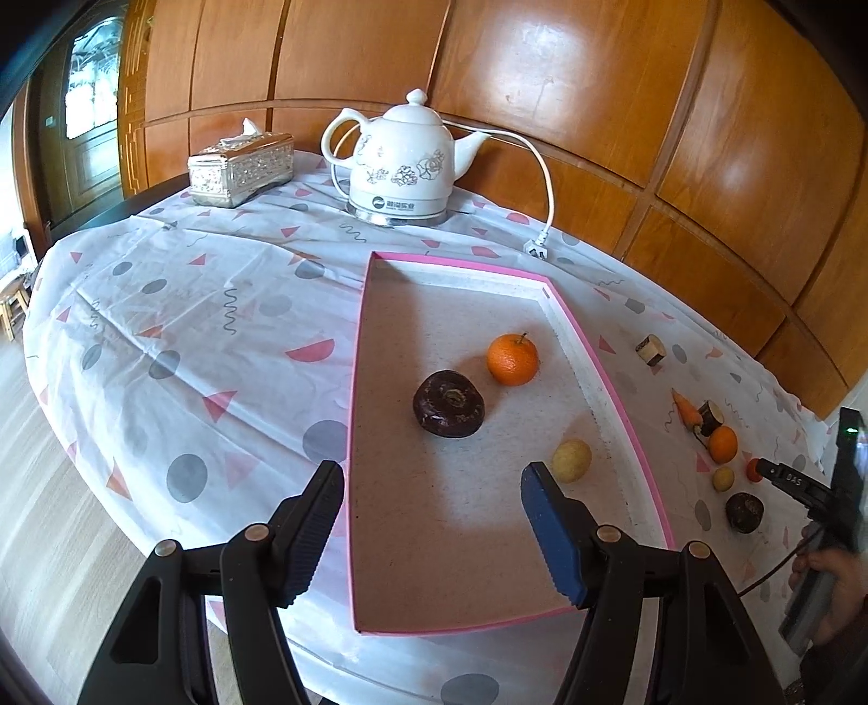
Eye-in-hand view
Operator: With two side-by-side cameras at this spot, which would have the bigger pixel offset between views: the yellow fruit near <570, 461> or the white ceramic kettle?
A: the white ceramic kettle
B: the yellow fruit
Robot: B
Operator: If the white ceramic kettle and the yellow fruit near <570, 461> traded places, would the white ceramic kettle then be on the left or right of the yellow fruit near <570, 461> in the photo?
A: right
B: left
Robot: A
Operator: Starting a slow downward pan at the top of the picture, which would a viewer see before the other: the white ceramic kettle or the dark fruit near <447, 402>?
A: the dark fruit
B: the white ceramic kettle
Robot: B
Operator: If a robot sorting these two by position mixed up its rule and ordered them left-to-right instead of right-to-left, which comes first, the white ceramic kettle or the yellow fruit near <570, 461>?
A: the yellow fruit
B: the white ceramic kettle
Robot: B
Operator: In a camera coordinate system whose z axis points into the scene, would the white ceramic kettle sit at a higher z than the yellow fruit near <570, 461>?
A: no
B: yes
Robot: B
